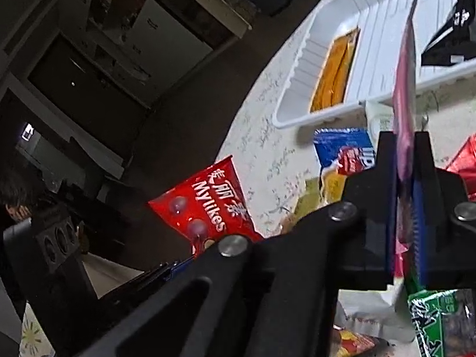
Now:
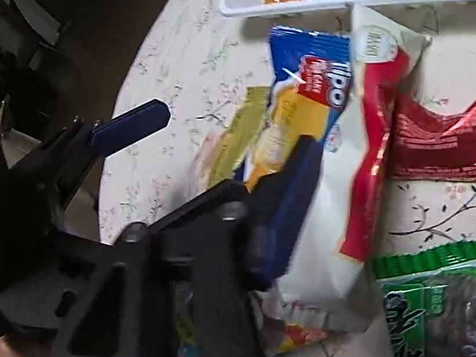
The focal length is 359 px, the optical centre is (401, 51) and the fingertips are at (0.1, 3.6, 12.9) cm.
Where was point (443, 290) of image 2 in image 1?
[453, 293]
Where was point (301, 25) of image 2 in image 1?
[338, 126]
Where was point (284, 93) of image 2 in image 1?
[328, 175]
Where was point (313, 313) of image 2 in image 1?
[370, 324]
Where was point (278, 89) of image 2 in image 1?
[324, 174]
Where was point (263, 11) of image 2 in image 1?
[307, 120]
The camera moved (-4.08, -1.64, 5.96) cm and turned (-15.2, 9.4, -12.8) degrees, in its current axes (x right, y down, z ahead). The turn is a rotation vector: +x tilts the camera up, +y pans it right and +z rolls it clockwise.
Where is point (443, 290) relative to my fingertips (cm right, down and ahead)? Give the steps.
Same point in image 1: (453, 293)
Lens distortion: too large to triangulate
Estimated depth ~ 12.0 cm
Right of the camera ~ 1.7 cm
Down from the camera ~ 9.6 cm
Offset = (right, down, depth) - fingertips = (1.7, 9.6, 12.0) - (0.1, 3.6, 12.9) = (1.6, 6.0, -0.9) cm
Between the fingers? no
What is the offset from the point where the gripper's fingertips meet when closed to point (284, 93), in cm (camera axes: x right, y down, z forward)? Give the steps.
Same point in image 1: (328, 175)
Lens distortion: too large to triangulate
Estimated depth ~ 19.0 cm
Right of the camera ~ -6.5 cm
Down from the camera ~ 2.3 cm
Offset = (right, down, depth) - fingertips = (-6.5, 2.3, 19.0) - (0.1, 3.6, 12.9) = (-6.6, -1.3, 6.1) cm
Between the fingers? no
